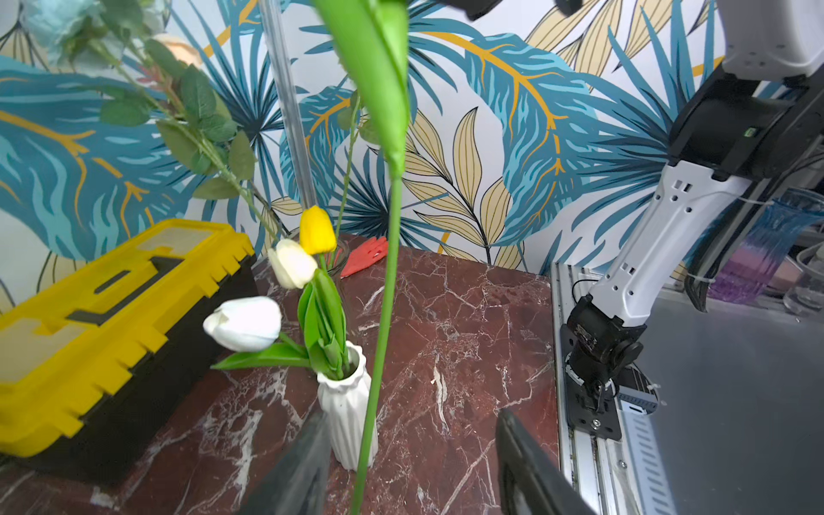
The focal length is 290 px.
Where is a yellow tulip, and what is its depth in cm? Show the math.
Location: (319, 242)
Edge pixels: (311, 207), (320, 253)
Size in the image = √((320 − 311)² + (253 − 207)²) = 47 px
True size ≈ 4.3 cm
Depth = focal length × true size / size in the image = 290 × 4.3 / 47 = 26.5 cm
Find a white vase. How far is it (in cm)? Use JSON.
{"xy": [341, 395], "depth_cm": 30.0}
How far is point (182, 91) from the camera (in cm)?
32.1
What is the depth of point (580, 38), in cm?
52.0
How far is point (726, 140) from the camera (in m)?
0.289
